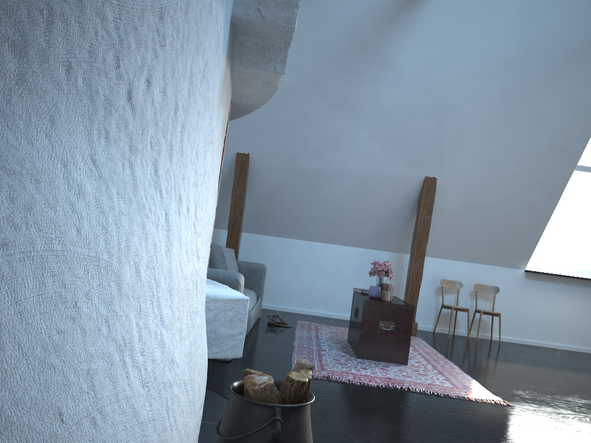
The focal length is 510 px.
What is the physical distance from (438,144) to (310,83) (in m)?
1.57

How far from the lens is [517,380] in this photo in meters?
4.19

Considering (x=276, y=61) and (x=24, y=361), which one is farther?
(x=276, y=61)

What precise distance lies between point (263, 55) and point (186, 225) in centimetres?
67

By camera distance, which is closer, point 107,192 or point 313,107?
point 107,192

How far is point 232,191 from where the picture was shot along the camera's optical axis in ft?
19.9

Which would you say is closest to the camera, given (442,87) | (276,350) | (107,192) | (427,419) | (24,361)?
(24,361)

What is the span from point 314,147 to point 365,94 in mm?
841

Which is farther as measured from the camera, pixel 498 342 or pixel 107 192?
pixel 498 342

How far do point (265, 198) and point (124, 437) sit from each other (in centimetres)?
568

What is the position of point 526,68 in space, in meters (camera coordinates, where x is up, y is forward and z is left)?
(1.52, 5.10, -2.30)

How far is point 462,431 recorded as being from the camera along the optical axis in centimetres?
269

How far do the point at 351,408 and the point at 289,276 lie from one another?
3.91 metres

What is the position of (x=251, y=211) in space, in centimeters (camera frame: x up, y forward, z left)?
(13, 653, 56)

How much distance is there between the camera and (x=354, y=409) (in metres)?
2.83

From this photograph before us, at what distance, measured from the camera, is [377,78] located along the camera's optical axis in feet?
17.4

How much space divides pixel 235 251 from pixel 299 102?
6.28 ft

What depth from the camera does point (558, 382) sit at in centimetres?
435

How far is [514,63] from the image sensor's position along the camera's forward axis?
509 centimetres

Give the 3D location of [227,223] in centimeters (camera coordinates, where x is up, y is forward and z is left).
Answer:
(-3, 669, 89)

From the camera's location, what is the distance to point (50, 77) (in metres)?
0.80

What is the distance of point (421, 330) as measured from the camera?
657 cm

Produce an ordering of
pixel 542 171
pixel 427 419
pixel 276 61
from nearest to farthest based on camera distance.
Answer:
pixel 276 61
pixel 427 419
pixel 542 171
